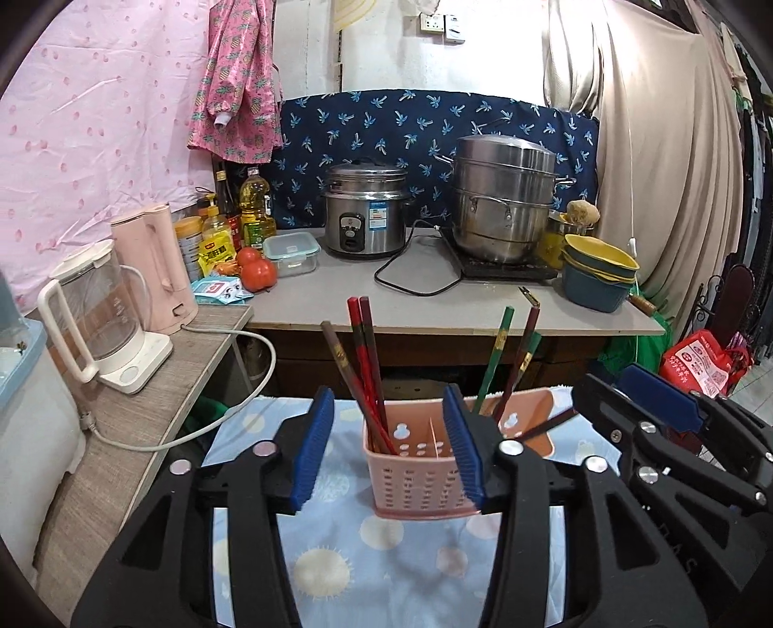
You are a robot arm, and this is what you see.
[request] Judging by depth from the camera, is the pink perforated utensil basket seen at x=416, y=478 farther or closer than the steel steamer pot seen at x=503, y=198?
[reply] closer
[request] Across the image, toward the lidded container seen at x=293, y=251, which way does the steel steamer pot seen at x=503, y=198 need to go? Left or right?
[reply] left
[request] hey, quick one: if someone slid the rice cooker over to the pink perforated utensil basket seen at x=416, y=478, would it be getting closer to the camera or farther from it?
[reply] closer
[request] Given the lidded container seen at x=293, y=251, is the pink perforated utensil basket seen at x=416, y=478 down or up from it in the picture?
[reply] down
